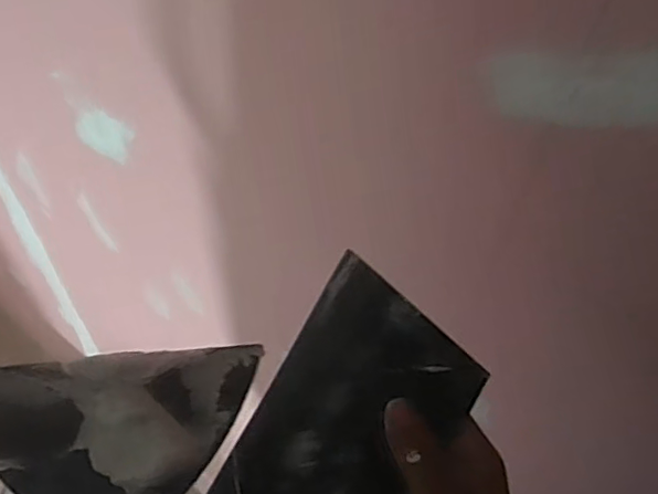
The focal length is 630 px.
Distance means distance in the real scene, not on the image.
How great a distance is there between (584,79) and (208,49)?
257 mm

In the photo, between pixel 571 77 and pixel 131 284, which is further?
pixel 131 284

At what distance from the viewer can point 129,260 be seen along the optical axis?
859mm

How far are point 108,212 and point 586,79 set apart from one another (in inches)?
25.41

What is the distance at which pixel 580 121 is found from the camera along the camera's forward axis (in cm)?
30.8

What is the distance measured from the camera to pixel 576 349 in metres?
0.53

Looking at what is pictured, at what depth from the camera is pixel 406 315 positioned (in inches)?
13.27

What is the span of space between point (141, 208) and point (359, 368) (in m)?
0.45

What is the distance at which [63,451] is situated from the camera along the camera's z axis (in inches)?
10.74

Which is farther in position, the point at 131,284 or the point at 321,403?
the point at 131,284

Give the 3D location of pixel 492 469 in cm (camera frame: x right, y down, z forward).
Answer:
(8.2, 11.4, 33.4)

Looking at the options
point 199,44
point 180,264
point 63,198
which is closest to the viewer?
point 199,44

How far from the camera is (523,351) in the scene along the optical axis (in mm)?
579

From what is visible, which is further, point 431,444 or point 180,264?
point 180,264

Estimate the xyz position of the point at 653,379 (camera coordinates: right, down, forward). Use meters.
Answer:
(0.228, 0.096, 0.487)

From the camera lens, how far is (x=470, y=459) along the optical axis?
328mm

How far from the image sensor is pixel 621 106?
293 millimetres

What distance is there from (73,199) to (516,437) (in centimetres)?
62.9

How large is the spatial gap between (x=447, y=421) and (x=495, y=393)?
316mm

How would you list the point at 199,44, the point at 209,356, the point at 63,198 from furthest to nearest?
the point at 63,198 > the point at 199,44 > the point at 209,356

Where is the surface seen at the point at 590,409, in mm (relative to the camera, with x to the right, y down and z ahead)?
(209, 134, 546)

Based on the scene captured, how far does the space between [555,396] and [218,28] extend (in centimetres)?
40.9

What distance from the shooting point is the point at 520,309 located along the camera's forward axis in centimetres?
56.3
